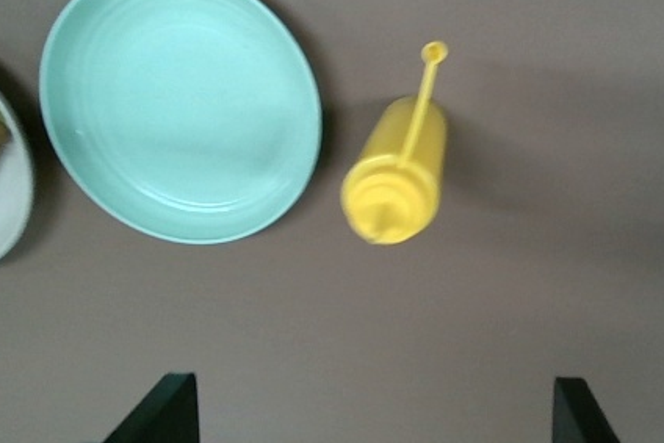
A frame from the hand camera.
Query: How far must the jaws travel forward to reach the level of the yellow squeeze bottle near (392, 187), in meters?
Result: 0.134
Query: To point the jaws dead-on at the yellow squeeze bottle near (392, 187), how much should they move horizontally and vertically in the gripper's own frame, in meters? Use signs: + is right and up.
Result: [-0.002, 0.036]
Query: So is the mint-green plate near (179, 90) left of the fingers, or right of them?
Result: left
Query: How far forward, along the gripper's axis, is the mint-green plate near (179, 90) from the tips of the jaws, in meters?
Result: 0.285
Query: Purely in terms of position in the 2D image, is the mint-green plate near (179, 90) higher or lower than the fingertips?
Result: higher
